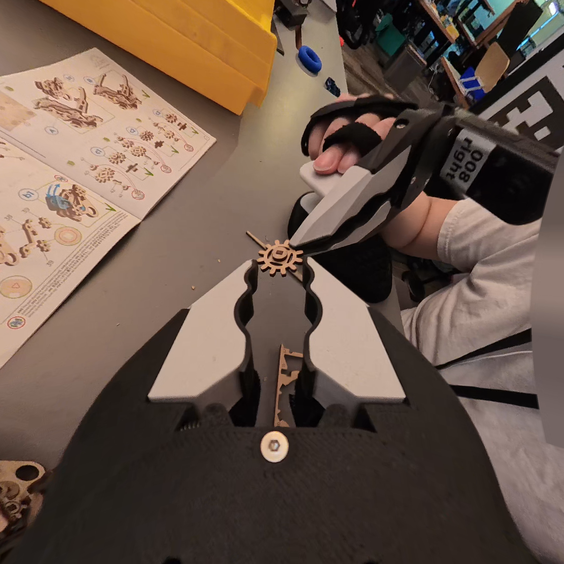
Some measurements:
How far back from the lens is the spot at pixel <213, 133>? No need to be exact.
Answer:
approx. 30 cm
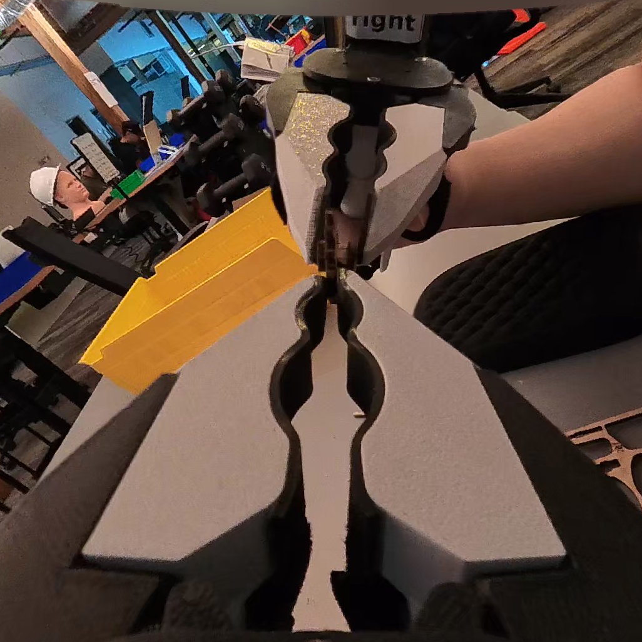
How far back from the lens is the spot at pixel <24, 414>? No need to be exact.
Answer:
approx. 226 cm
